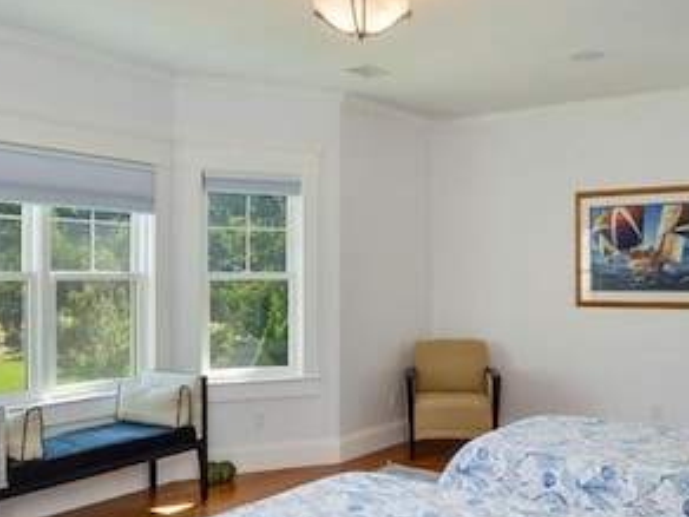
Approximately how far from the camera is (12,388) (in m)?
4.57

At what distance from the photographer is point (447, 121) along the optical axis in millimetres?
6644

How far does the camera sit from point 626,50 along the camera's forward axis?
458 cm

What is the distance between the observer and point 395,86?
5.54 m

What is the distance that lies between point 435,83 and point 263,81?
1.15 metres

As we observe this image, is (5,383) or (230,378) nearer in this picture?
(5,383)

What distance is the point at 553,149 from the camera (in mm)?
6153

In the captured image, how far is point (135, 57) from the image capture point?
495 centimetres

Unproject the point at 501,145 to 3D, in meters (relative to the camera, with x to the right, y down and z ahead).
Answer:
(1.25, -0.90, 6.40)

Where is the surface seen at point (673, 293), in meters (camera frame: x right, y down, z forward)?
(2.31, 0.25, 5.60)

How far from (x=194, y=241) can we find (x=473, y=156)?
2.44 metres

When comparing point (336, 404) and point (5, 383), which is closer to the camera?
point (5, 383)

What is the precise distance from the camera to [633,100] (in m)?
5.75

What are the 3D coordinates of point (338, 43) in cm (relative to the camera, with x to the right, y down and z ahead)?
(-3, -120, 457)

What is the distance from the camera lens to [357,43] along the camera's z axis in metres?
4.60

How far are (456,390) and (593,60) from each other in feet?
8.70

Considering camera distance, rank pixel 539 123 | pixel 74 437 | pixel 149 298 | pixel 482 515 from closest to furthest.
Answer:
pixel 482 515
pixel 74 437
pixel 149 298
pixel 539 123

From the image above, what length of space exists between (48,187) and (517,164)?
348 cm

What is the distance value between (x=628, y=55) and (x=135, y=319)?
3390 mm

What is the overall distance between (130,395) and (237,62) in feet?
6.88

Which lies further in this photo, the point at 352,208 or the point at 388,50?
the point at 352,208

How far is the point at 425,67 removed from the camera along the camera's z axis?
5.05 meters

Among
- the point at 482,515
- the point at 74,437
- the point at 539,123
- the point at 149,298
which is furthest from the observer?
the point at 539,123
